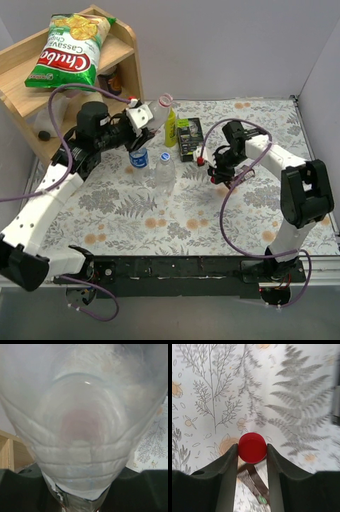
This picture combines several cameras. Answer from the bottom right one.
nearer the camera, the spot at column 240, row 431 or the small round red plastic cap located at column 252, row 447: small round red plastic cap located at column 252, row 447
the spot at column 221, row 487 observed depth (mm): 71
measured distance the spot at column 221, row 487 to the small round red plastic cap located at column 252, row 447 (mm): 71
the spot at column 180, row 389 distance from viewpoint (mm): 183
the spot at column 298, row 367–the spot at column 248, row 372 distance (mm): 66
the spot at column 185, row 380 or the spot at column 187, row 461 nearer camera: spot at column 185, row 380
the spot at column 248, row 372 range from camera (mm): 181
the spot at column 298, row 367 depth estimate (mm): 182
